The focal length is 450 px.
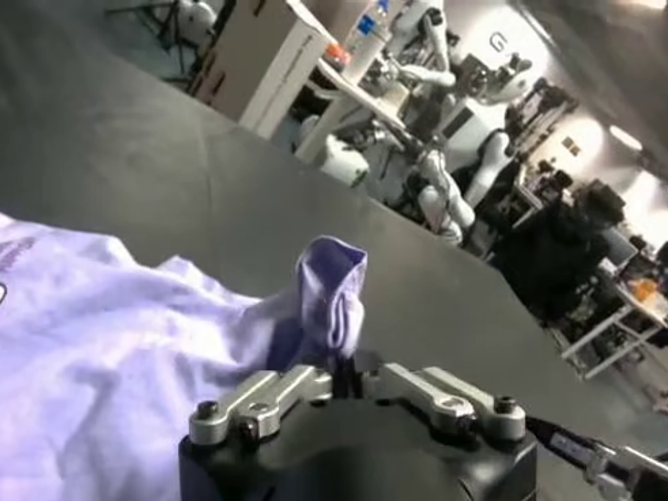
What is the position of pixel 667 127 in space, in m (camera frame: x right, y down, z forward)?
(3.643, -1.343, 4.930)

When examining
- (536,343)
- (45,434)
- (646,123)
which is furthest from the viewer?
(646,123)

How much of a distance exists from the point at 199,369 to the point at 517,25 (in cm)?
701.9

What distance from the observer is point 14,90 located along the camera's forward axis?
0.34 m

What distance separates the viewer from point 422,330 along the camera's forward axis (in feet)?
1.64

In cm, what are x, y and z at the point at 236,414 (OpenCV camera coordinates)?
(-3.5, 5.9, 16.0)

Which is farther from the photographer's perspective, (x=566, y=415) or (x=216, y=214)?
(x=566, y=415)

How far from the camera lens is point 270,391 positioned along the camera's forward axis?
0.18 m

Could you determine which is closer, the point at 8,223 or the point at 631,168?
the point at 8,223

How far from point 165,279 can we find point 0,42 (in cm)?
27.5

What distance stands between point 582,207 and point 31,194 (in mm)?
3069

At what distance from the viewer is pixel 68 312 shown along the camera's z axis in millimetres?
232

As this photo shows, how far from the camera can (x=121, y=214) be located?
31.6cm

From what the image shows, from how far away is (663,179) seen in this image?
4944 millimetres

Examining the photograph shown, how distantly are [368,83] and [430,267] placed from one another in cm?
101.6

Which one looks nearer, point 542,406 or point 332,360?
point 332,360

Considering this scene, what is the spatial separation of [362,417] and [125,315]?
16.0 centimetres

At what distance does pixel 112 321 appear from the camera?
0.24 meters

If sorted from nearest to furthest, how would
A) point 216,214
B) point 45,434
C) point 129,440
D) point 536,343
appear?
point 45,434
point 129,440
point 216,214
point 536,343

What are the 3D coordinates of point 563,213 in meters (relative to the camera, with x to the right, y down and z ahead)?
(1.443, -0.234, 2.830)

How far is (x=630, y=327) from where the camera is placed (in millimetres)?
3515

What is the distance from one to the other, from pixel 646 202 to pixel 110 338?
5.99 metres

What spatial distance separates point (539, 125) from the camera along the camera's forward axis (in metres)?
2.56
